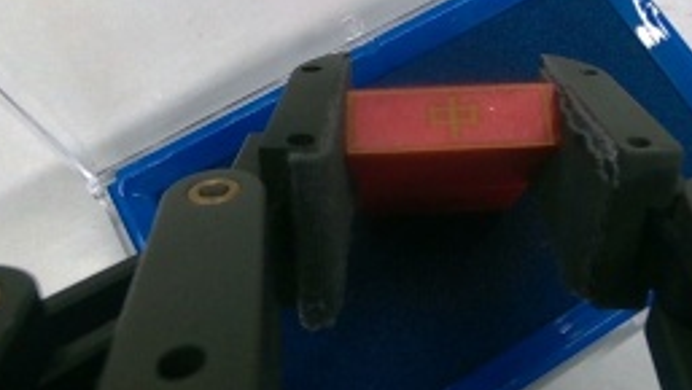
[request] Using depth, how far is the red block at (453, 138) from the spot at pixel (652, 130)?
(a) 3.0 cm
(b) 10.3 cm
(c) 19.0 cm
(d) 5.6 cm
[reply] a
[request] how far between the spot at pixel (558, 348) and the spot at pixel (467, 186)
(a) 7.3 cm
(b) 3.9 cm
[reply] b
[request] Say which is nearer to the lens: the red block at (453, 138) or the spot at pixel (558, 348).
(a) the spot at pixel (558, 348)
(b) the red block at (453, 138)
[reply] b
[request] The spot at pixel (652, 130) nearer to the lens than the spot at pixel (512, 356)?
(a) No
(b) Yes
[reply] b
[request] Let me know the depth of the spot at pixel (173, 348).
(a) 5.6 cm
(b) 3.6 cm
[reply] a
